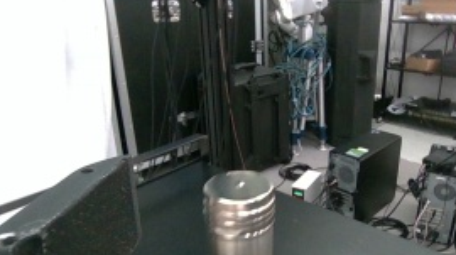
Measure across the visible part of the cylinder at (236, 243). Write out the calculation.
Real size ~ 3.6 cm
Edge pixels: (210, 243), (272, 243)
Apparent size = 272 - 210 = 62 px
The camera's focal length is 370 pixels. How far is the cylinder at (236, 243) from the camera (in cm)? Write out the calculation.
Depth = focal length * real size / apparent size = 370 * 3.6 / 62 = 21.5 cm
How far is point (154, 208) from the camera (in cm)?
33.9
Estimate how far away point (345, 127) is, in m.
2.45
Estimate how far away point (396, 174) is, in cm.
188.1
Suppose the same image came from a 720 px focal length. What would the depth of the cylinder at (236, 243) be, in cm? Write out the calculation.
Depth = focal length * real size / apparent size = 720 * 3.6 / 62 = 41.8 cm
